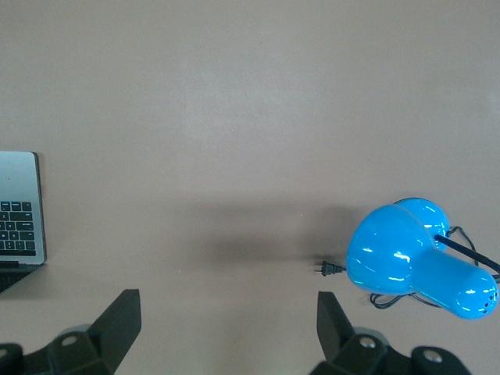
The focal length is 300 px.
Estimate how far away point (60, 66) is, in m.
0.523
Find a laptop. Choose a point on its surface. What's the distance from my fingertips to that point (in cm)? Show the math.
Where the fingertips would meet: pixel (232, 298), depth ≈ 16.4 cm
Laptop: pixel (21, 219), depth ≈ 55.2 cm
Forward = object depth − fingertip depth = 55.2 − 16.4 = 38.8 cm
Right of the fingertips ≈ -41.5 cm
Down from the fingertips ≈ -0.4 cm
Straight-line distance = √(forward² + right² + down²) = √(38.8² + (-41.5)² + (-0.4)²) = 56.8 cm
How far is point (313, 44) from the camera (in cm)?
52.5
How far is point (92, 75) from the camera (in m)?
0.526
